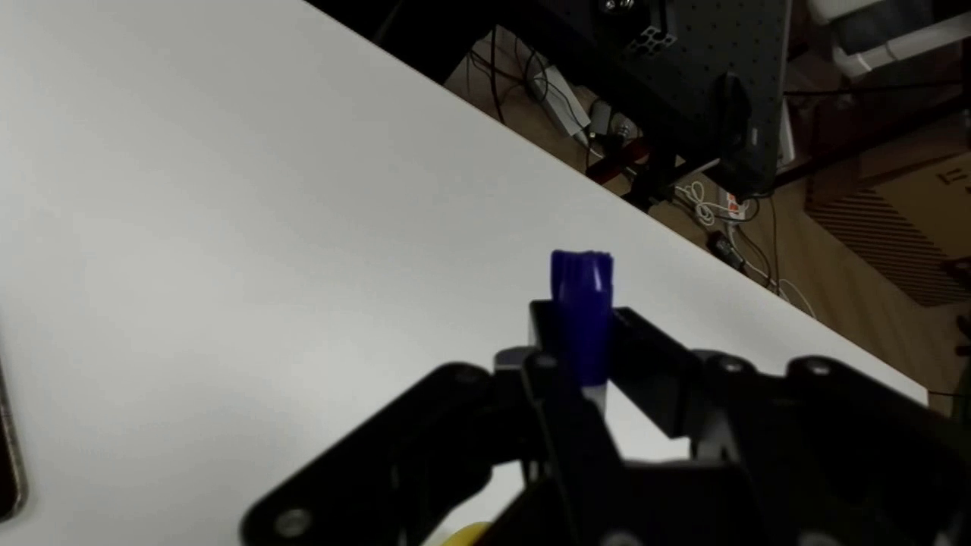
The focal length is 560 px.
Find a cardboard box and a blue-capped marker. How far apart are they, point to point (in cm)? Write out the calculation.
Cardboard box: at (895, 211), depth ≈ 189.1 cm
Blue-capped marker: at (581, 270), depth ≈ 15.8 cm
Gap across the image ≈ 137.3 cm
Depth gap = 189.1 − 15.8 = 173.3 cm
Total distance = √(gap across the image² + depth gap²) = √(137.3² + 173.3²) = 221.1 cm
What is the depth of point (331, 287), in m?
0.35
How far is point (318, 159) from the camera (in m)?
0.37
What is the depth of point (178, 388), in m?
0.30
